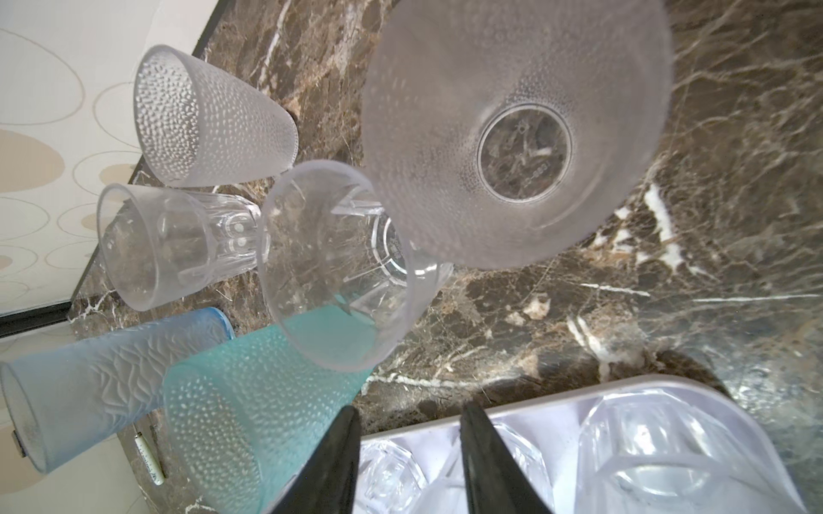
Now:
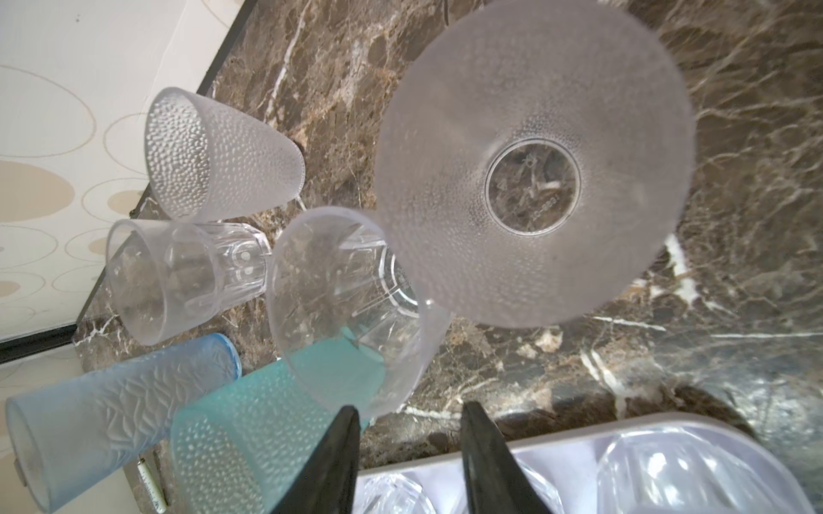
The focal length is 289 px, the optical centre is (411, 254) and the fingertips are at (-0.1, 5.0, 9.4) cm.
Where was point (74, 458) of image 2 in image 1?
[70, 419]
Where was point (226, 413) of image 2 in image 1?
[217, 367]
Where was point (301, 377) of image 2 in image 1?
[293, 338]
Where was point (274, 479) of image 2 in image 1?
[263, 430]
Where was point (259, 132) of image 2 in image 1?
[251, 97]
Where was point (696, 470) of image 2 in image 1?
[673, 428]
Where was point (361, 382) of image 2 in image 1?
[352, 342]
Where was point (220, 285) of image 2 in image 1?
[213, 254]
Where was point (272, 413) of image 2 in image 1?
[262, 369]
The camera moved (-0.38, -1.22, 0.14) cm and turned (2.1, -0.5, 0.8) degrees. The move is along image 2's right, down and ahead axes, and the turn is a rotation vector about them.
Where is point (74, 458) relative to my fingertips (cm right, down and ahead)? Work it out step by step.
Same point in image 1: (70, 419)
Lens distortion: small, but non-square pixels can throw off triangulation
Estimated depth ~ 19.8 cm
Right of the camera ~ -23.2 cm
Down from the camera ~ 13.1 cm
Offset = (right, down, depth) - fingertips = (-23.2, 13.1, 19.8) - (-0.1, 5.0, 9.4) = (-23.1, 8.1, 10.4) cm
Is that point where the fingertips would close? no
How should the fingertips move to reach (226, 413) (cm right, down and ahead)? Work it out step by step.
Same point in image 1: (217, 367)
Lens distortion: small, but non-square pixels can throw off triangulation
Estimated depth ~ 12.7 cm
Right of the camera ~ -8.1 cm
Down from the camera ~ 6.6 cm
Offset = (right, down, depth) - fingertips = (-8.1, 6.6, 12.7) - (-0.1, 5.0, 9.4) = (-8.0, 1.6, 3.3) cm
Is that point where the fingertips would close? no
